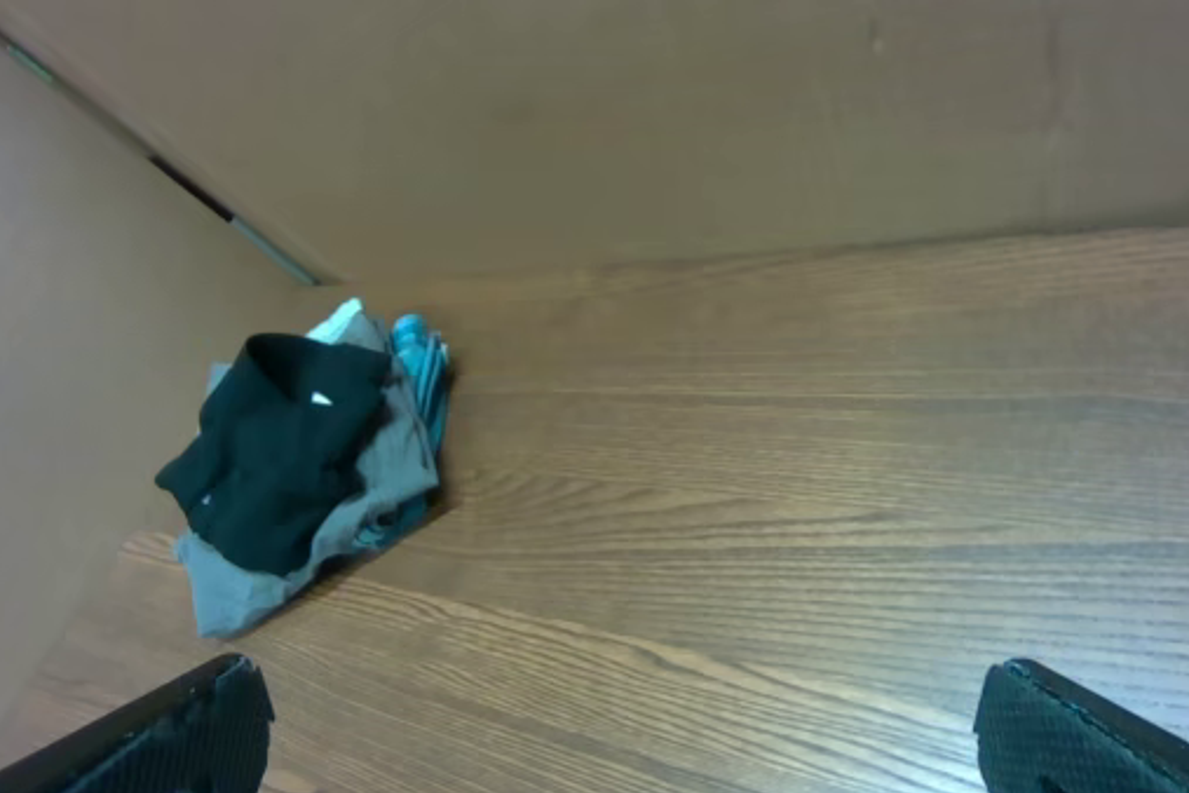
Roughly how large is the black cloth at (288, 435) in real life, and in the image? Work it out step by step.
Physical size ≈ 21.4 cm
Endpoints: (211, 545), (352, 346)
Apparent size = √((352 - 211)² + (545 - 346)²) = 244 px
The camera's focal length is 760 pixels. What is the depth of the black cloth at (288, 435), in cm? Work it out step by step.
Depth = focal length × physical size / apparent size = 760 × 21.4 / 244 = 66.7 cm
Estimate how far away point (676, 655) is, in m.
0.520
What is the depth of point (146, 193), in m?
0.894
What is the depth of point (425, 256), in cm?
88.5
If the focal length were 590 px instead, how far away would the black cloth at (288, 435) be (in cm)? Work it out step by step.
Depth = focal length × physical size / apparent size = 590 × 21.4 / 244 = 51.7 cm
